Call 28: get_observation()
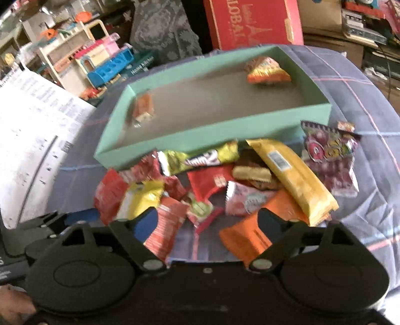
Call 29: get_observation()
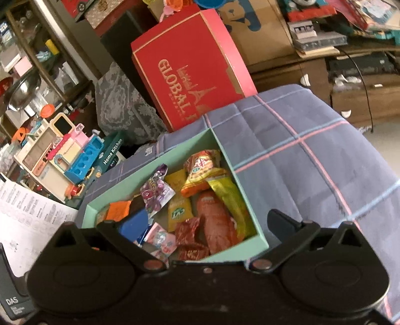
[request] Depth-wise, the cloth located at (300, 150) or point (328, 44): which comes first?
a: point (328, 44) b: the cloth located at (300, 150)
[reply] b
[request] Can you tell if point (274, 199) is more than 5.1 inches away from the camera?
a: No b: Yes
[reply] b
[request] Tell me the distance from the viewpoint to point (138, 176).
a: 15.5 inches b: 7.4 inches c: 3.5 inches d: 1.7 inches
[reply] a
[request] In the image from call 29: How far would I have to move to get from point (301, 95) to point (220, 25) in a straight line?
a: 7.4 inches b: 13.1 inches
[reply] b
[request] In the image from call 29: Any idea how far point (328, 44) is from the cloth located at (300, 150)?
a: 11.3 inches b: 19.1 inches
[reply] b
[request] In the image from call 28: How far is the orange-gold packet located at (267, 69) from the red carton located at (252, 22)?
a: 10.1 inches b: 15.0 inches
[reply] b
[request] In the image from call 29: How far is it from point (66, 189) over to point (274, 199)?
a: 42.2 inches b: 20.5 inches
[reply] a
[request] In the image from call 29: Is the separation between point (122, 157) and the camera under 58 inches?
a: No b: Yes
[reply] b
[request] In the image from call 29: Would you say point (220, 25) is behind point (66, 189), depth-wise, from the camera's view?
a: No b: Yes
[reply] a
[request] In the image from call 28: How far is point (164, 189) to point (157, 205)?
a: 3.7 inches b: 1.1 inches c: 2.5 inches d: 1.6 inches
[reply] b
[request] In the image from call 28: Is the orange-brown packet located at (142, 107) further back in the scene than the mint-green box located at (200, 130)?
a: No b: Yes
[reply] b
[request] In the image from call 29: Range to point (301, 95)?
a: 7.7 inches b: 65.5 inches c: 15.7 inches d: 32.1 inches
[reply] c
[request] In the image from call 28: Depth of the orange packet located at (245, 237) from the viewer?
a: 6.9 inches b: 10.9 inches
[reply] a
